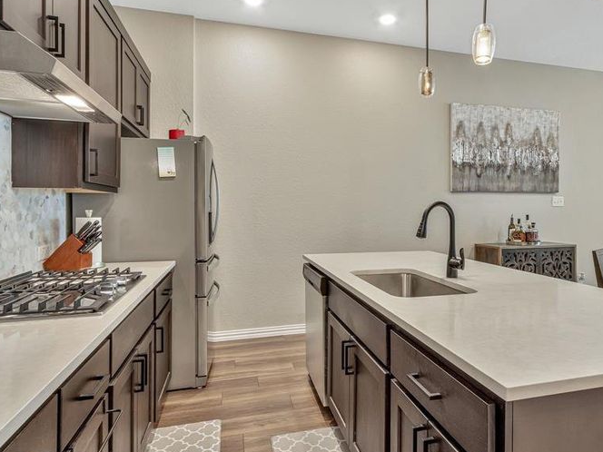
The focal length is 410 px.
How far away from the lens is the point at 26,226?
2363mm

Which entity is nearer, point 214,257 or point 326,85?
point 214,257

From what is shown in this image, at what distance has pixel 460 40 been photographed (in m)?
3.84

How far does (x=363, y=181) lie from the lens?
4.02 meters

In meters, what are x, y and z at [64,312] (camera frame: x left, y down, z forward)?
(0.79, 0.29, 1.48)

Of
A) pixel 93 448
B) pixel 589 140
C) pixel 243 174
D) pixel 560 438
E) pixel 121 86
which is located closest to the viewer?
pixel 560 438

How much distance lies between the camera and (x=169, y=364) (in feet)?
8.99

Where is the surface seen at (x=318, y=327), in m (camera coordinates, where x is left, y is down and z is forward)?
(-0.11, 0.60, 2.43)

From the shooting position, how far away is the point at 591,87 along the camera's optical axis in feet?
14.7

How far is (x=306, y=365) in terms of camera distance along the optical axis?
9.88 ft

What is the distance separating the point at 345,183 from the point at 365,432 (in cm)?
265

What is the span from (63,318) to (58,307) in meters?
0.08

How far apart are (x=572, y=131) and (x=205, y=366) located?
461cm

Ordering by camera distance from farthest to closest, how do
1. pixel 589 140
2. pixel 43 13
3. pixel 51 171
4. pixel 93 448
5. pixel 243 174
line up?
pixel 589 140
pixel 243 174
pixel 51 171
pixel 43 13
pixel 93 448

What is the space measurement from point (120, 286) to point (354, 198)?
2.54 meters

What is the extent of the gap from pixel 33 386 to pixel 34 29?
4.62 feet

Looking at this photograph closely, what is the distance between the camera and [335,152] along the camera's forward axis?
12.9 feet

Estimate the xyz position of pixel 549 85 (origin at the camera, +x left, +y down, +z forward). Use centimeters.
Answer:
(-286, -162, 439)

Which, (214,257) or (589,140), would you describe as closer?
(214,257)

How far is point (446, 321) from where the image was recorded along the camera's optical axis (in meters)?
1.20

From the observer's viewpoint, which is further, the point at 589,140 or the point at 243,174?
the point at 589,140

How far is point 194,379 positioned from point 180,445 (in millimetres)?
636

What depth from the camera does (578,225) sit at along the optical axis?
4.51 m
